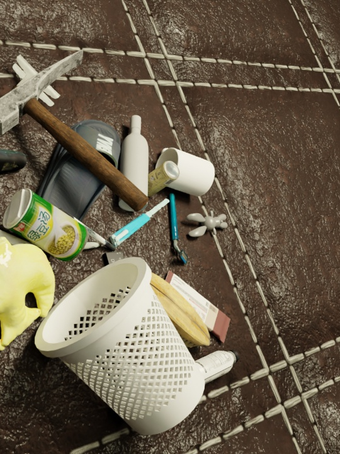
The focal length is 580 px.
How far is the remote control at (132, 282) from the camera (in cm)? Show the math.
Edges: (111, 251), (114, 327)
True size across the view ~ 12.8 cm
Size in the image = sqrt((114 - 111)**2 + (327 - 251)**2) = 76 px
Depth = focal length * true size / size in the image = 580 * 12.8 / 76 = 97.7 cm
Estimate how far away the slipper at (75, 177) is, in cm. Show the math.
Edges: (106, 123), (54, 205)
True size across the view ~ 16.7 cm
Size in the image = sqrt((106 - 54)**2 + (205 - 123)**2) = 97 px
Depth = focal length * true size / size in the image = 580 * 16.7 / 97 = 99.9 cm
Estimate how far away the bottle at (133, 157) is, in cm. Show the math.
Edges: (136, 114), (132, 211)
True size across the view ~ 18.2 cm
Size in the image = sqrt((136 - 132)**2 + (211 - 114)**2) = 97 px
Depth = focal length * true size / size in the image = 580 * 18.2 / 97 = 108.8 cm
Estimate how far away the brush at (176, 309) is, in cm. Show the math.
Edges: (154, 273), (203, 346)
True size across the view ~ 15.0 cm
Size in the image = sqrt((203 - 154)**2 + (346 - 273)**2) = 88 px
Depth = focal length * true size / size in the image = 580 * 15.0 / 88 = 98.9 cm
